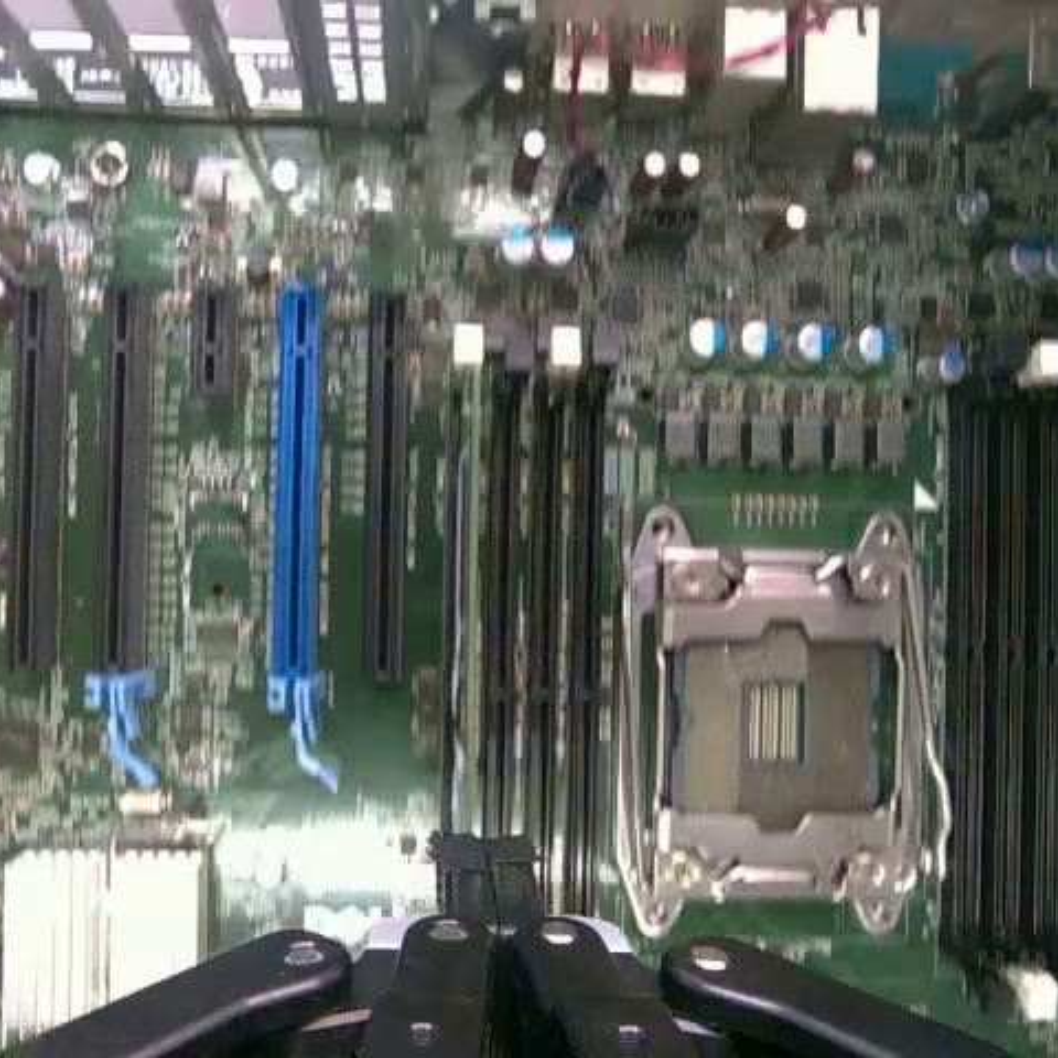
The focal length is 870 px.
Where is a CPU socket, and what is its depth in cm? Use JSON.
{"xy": [774, 666], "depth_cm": 21.1}
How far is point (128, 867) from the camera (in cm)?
20.0
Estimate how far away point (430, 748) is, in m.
0.210
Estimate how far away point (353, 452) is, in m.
0.210
